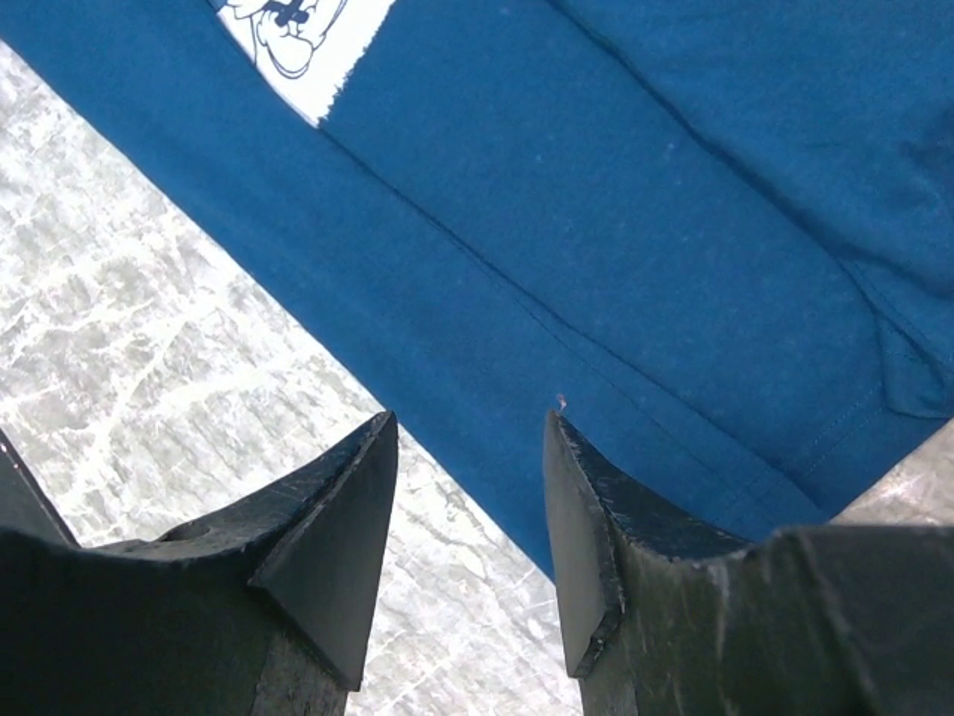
### Euclidean distance, fingertips → the blue cloth seen at [501, 230]? Tell me briefly.
116 millimeters away.

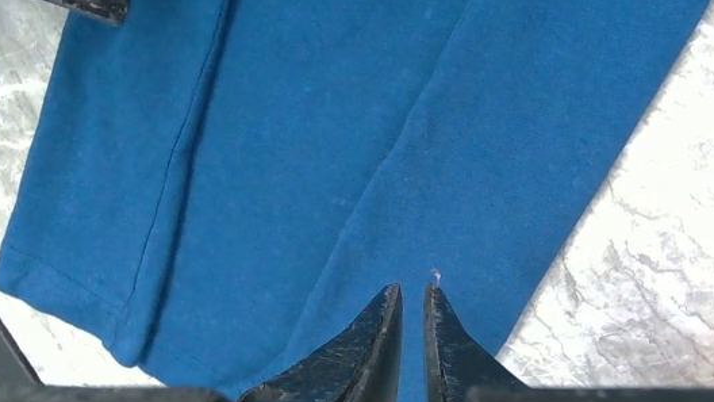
### Euclidean distance, fingertips → the blue cloth seen at [340, 106]? Tell me briefly.
113 millimeters away.

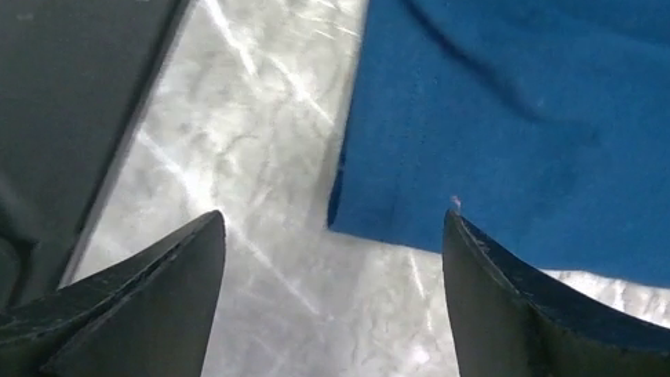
### Euclidean distance, fingertips → the blue cloth seen at [570, 65]? Tell me briefly.
98 millimeters away.

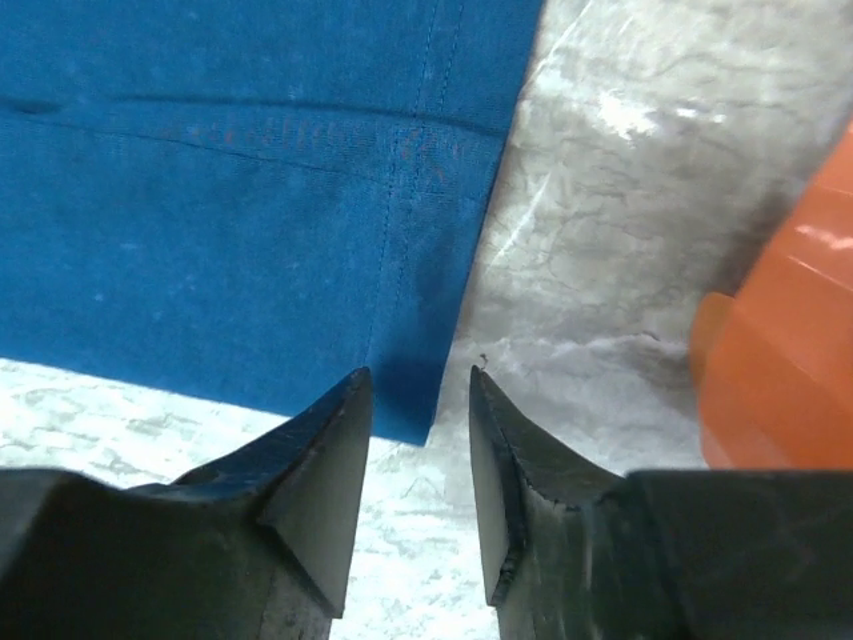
### Euclidean distance, fingertips → the blue cloth seen at [247, 186]? Tell me briefly.
73 millimeters away.

